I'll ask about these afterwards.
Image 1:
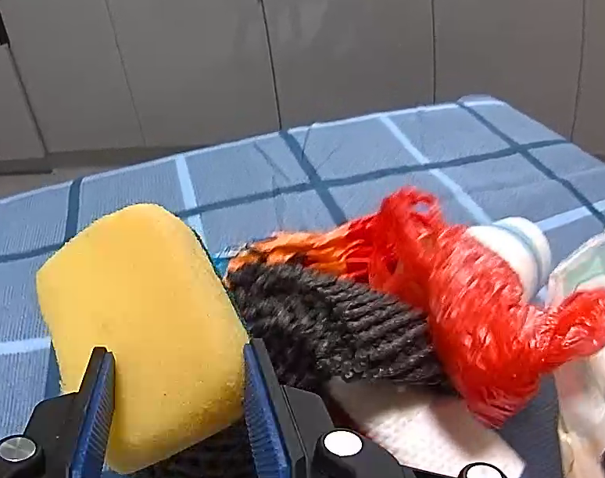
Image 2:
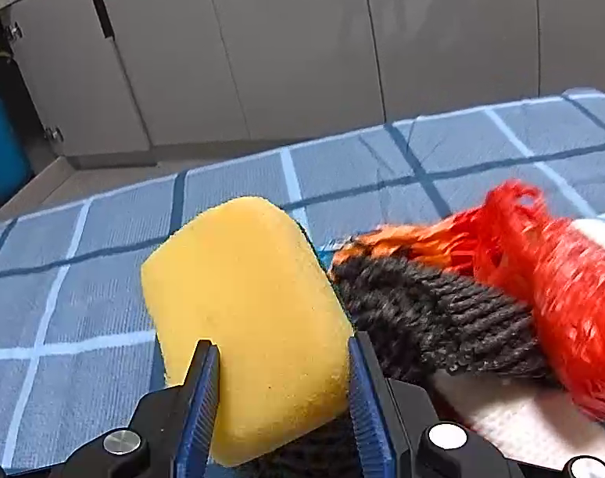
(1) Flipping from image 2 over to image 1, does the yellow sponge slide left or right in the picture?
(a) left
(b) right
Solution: (a) left
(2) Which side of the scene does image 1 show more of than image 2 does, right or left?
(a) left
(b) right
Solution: (b) right
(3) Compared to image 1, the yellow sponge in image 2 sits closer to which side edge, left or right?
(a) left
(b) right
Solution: (b) right
